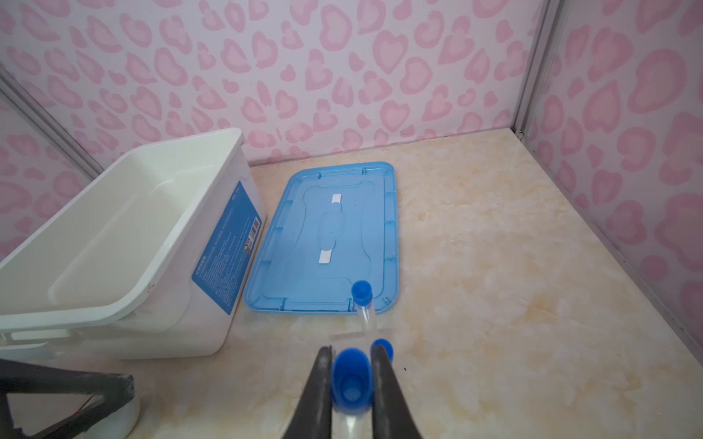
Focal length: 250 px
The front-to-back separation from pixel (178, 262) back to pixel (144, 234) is 7.0 inches.
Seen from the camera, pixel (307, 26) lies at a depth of 19.8 inches.
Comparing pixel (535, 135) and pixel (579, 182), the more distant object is pixel (535, 135).
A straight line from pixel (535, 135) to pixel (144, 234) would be 33.2 inches long.
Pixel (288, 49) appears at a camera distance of 20.9 inches.
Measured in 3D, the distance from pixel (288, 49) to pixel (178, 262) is 18.5 inches.
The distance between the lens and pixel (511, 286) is 13.2 inches.
